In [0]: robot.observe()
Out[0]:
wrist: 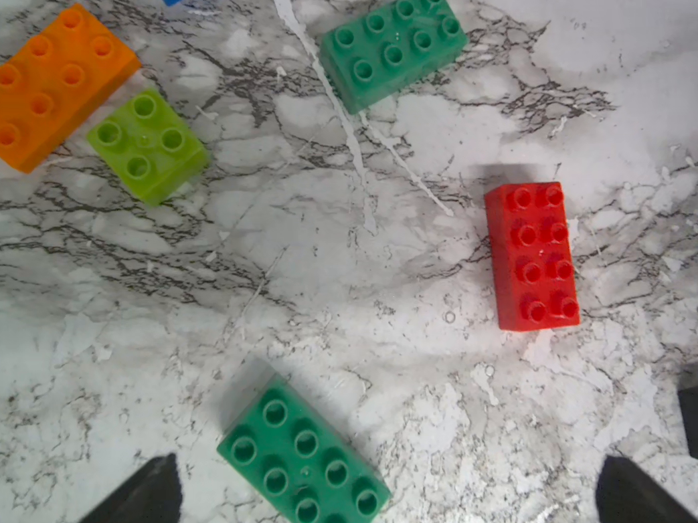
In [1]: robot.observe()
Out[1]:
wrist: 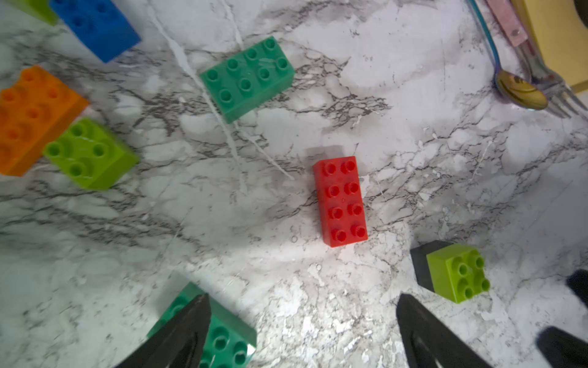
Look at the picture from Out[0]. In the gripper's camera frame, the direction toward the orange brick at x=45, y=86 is up.
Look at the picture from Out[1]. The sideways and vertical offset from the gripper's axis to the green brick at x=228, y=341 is 5cm to the left and 5cm down.
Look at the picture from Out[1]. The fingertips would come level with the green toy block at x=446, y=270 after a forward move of 5cm.
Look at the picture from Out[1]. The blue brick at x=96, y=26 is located 20cm from the end effector's fingertips.
